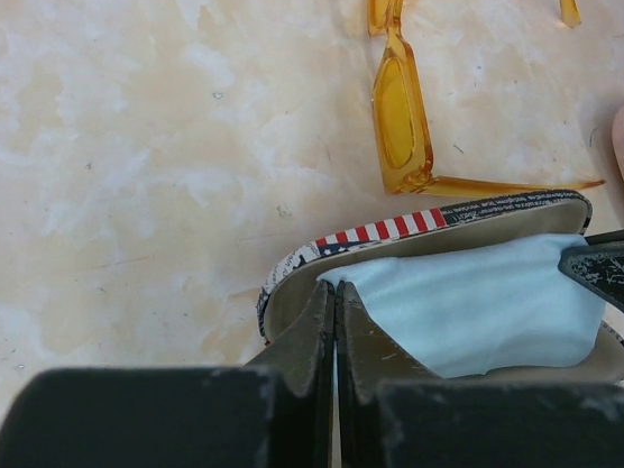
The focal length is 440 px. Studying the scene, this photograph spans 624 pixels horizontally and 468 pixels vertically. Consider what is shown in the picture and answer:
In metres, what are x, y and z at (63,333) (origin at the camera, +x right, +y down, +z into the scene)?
(-0.095, 0.038, 0.170)

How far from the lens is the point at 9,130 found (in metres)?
0.18

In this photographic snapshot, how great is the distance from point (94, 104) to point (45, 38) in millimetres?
34

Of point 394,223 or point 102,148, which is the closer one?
point 394,223

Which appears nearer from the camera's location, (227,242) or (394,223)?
(394,223)

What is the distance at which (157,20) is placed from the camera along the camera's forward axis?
0.20m

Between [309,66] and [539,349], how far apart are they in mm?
173

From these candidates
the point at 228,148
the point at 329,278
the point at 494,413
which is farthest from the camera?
the point at 228,148

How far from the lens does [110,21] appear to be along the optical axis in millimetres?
199

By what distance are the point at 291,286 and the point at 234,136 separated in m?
0.09

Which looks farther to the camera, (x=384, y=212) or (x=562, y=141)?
(x=562, y=141)

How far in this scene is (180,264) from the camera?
7.34 inches

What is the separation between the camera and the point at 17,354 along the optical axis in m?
0.17

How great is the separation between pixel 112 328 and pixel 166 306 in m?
0.02

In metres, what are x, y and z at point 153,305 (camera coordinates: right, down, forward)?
(-0.064, 0.029, 0.181)

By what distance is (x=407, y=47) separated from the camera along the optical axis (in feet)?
0.64

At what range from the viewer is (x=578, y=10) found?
28.5 centimetres

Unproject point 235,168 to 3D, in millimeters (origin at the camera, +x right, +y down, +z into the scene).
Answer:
(-35, -29, 201)

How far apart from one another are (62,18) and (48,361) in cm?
14.4

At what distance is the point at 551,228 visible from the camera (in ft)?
0.62

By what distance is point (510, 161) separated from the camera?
0.24 m

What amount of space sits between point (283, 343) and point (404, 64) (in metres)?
0.15

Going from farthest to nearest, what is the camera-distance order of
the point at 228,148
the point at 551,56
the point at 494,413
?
1. the point at 551,56
2. the point at 228,148
3. the point at 494,413
